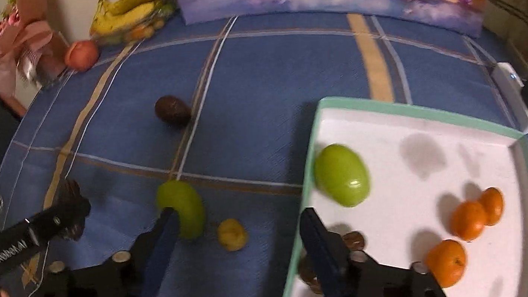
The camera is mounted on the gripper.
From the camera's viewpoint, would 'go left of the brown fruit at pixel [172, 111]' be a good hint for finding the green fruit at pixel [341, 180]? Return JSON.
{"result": "no"}
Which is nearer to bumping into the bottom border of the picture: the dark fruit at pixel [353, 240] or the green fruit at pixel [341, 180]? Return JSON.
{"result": "the dark fruit"}
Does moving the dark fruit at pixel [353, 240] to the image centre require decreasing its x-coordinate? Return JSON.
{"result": "yes"}
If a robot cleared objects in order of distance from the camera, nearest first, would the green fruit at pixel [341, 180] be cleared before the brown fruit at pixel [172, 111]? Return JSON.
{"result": "yes"}
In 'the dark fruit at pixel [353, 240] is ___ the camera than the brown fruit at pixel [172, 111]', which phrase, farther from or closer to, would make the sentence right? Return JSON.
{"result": "closer to"}
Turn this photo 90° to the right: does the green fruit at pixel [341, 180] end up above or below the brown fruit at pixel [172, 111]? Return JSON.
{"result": "below"}
